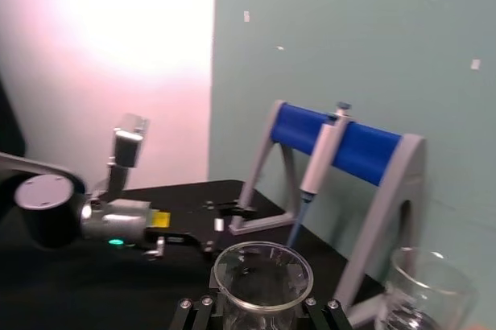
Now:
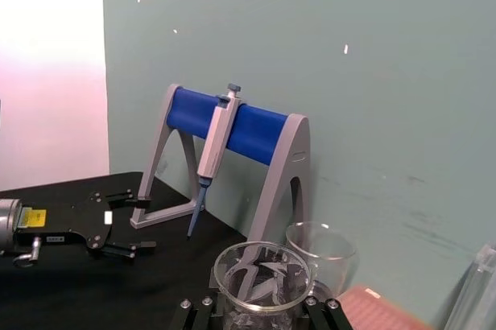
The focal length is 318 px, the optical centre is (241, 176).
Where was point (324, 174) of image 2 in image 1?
[437, 198]
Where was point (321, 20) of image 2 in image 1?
[445, 34]
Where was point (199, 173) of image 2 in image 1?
[302, 188]
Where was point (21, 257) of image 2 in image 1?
[149, 252]
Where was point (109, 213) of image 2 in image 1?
[219, 221]
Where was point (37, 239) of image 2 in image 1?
[161, 238]
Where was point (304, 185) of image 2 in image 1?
[416, 209]
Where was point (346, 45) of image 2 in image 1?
[475, 60]
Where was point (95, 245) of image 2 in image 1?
[208, 249]
